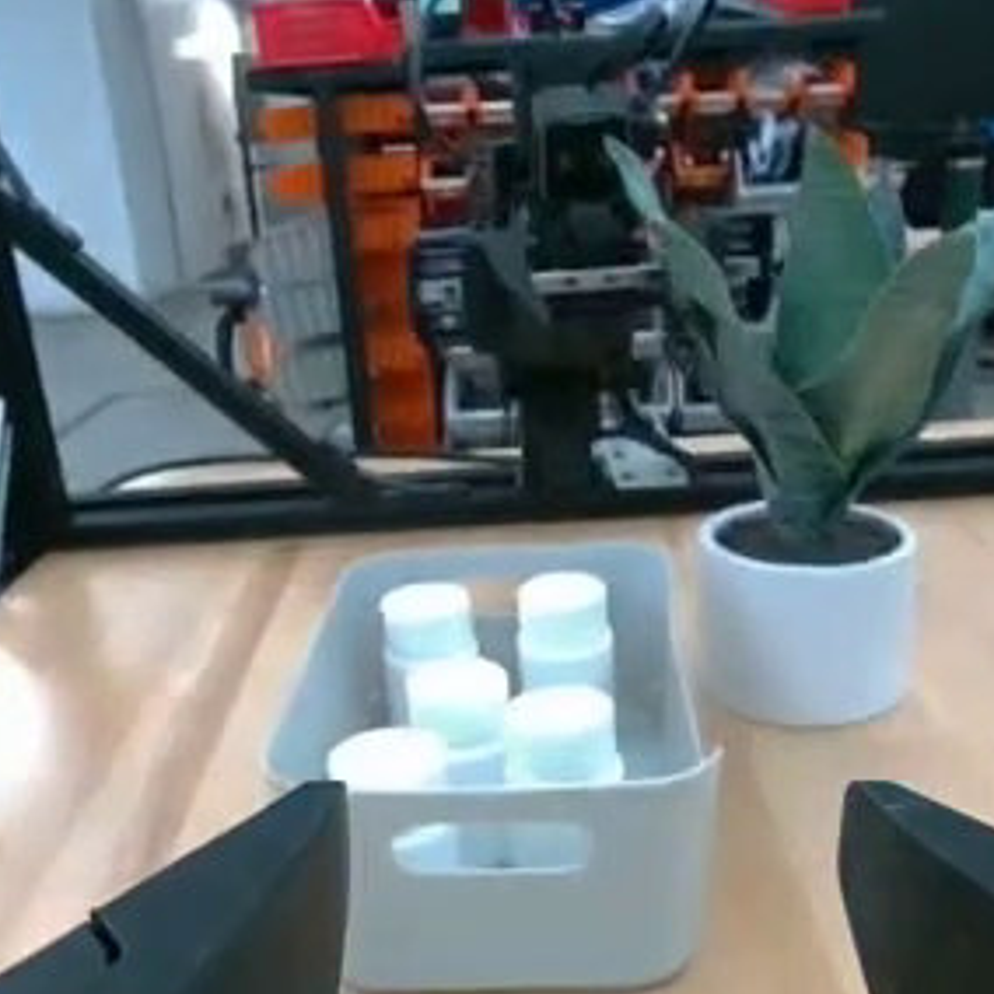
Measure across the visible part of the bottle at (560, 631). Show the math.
Physical span ≈ 3.4 cm
Endpoints: (519, 631), (610, 631)
Span in the image = 610 - 519 = 91 px
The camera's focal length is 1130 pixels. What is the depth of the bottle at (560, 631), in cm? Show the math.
Distance from the camera = focal length · physical span / span in the image = 1130 · 3.4 / 91 = 42.2 cm
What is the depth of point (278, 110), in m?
2.510
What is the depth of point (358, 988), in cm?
35.1
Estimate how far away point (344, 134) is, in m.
2.438
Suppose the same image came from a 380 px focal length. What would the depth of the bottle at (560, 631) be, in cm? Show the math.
Distance from the camera = focal length · physical span / span in the image = 380 · 3.4 / 91 = 14.2 cm
